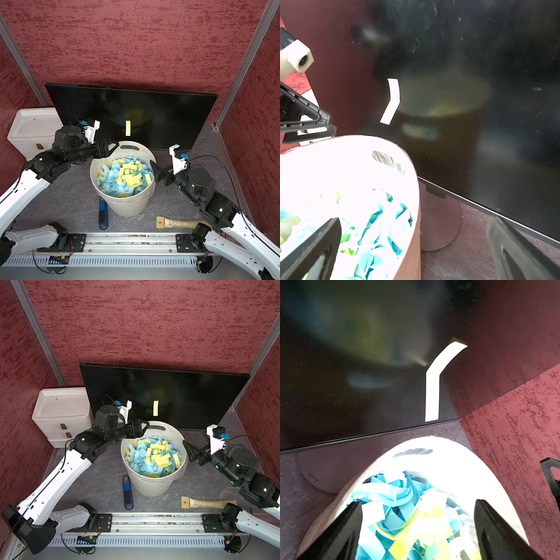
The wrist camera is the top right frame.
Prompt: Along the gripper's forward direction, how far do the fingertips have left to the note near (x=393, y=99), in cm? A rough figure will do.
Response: About 21 cm.

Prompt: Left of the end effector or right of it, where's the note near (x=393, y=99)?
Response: Left.

